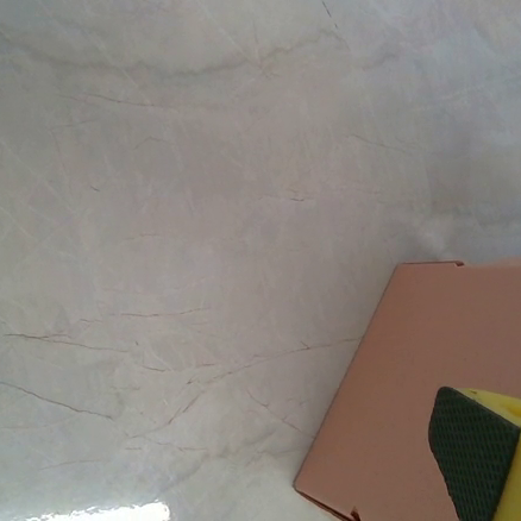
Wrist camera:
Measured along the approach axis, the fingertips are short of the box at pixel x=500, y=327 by 4.1 inches.
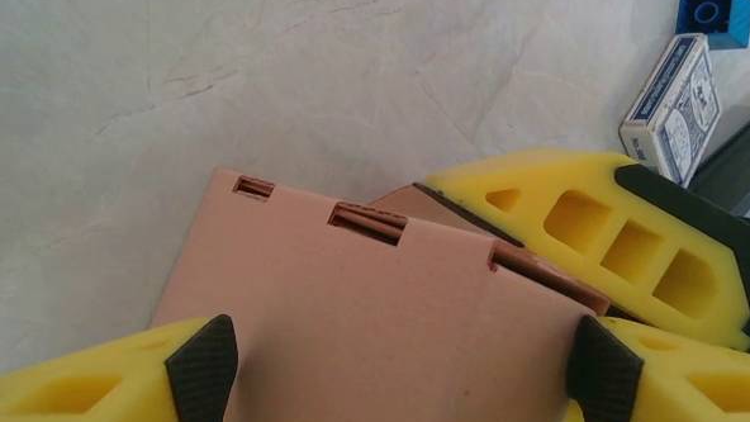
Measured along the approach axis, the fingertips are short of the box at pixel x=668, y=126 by 7.8 inches.
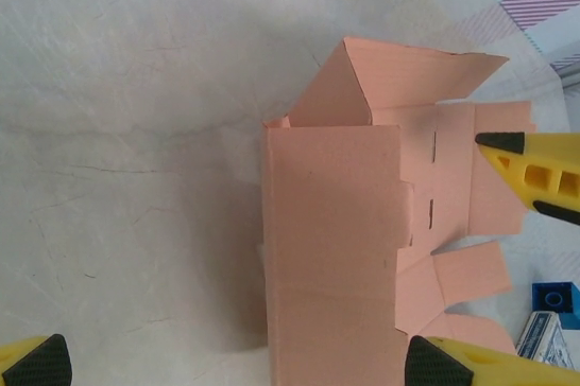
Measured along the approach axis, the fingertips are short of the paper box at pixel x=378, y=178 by 1.9 inches.
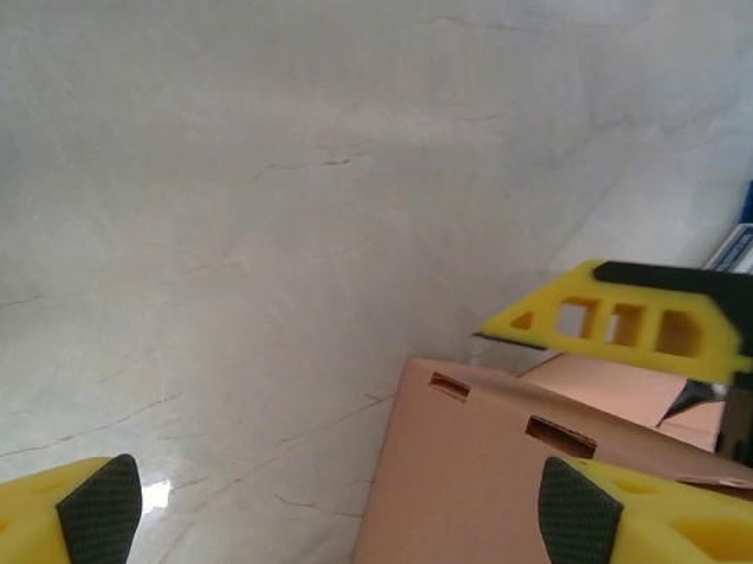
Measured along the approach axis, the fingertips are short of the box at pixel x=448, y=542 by 1.3 inches.
